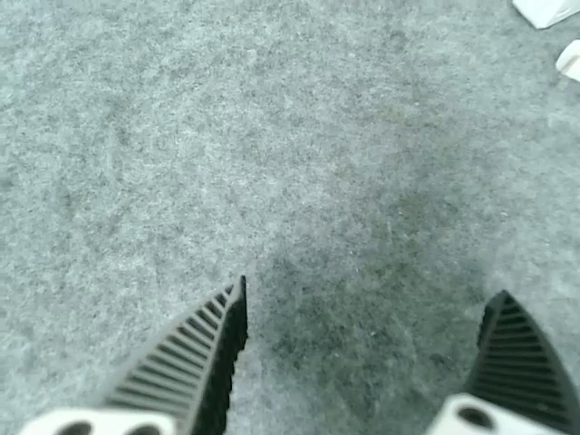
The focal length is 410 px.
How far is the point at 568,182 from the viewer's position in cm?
16.6

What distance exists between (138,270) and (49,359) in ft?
0.151

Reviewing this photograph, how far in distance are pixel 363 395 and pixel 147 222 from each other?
0.109 metres

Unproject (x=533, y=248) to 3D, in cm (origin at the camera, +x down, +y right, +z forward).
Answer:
(1.2, 9.5, 15.9)

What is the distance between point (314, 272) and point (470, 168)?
0.078m

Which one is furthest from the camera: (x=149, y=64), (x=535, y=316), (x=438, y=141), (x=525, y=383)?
(x=149, y=64)

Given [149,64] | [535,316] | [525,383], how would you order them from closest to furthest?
[525,383]
[535,316]
[149,64]

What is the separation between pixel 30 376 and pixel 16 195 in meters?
0.077

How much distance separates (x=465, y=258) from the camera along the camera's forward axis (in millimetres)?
160

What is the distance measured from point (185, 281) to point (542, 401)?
0.406 feet

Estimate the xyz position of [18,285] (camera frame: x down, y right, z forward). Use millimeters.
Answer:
(27, -110, 167)

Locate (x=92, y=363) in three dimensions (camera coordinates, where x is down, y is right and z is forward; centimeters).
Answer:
(5.5, -7.4, 15.6)

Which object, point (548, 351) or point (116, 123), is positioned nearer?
point (548, 351)

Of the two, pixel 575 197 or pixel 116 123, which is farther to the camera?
pixel 116 123

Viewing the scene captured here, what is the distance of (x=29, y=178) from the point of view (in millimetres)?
181

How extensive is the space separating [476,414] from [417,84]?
0.147 metres

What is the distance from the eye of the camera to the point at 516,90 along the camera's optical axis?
180 millimetres

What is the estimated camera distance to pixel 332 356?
0.152 m

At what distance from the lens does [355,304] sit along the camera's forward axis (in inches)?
6.17

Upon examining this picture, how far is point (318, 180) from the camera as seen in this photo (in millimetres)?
173

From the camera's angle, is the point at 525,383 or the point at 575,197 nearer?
the point at 525,383

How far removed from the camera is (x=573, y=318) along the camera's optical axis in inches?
5.93

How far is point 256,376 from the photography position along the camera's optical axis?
151 mm
